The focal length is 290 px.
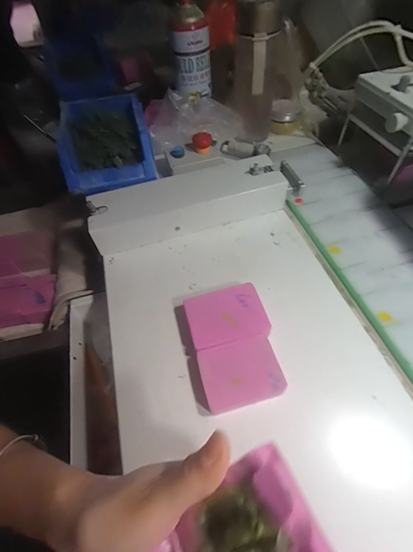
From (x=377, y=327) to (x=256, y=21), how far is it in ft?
1.379

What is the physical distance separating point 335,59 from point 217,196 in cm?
42.9

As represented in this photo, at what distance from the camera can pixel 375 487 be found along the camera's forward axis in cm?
47.0

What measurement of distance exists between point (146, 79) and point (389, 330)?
77.9 centimetres

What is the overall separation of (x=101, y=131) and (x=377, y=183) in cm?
40.0

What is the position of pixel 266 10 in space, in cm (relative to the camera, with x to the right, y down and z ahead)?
(8.0, -34.9, 38.2)

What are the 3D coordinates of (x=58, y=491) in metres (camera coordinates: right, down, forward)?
(-0.084, 0.122, 0.165)

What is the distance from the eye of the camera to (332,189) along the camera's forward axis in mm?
410

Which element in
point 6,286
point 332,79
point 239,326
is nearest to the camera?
point 239,326

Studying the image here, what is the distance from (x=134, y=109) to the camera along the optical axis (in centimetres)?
42.6

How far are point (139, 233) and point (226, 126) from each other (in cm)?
25.6

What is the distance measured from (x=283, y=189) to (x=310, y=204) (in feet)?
0.160

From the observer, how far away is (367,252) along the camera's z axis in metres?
0.342

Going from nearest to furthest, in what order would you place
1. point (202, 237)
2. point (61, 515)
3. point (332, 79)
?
point (61, 515) → point (202, 237) → point (332, 79)

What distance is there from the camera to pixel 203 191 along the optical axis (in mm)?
372

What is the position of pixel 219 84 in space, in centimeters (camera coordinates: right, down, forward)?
(2.6, -39.1, 59.4)

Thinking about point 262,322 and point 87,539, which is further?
point 262,322

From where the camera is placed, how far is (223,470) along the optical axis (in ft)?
0.444

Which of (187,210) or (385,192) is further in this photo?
(385,192)

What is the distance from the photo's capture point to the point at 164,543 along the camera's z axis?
0.504 ft

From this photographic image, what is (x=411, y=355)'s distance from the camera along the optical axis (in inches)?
10.59

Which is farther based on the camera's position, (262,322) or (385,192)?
(385,192)

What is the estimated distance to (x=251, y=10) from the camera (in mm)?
389
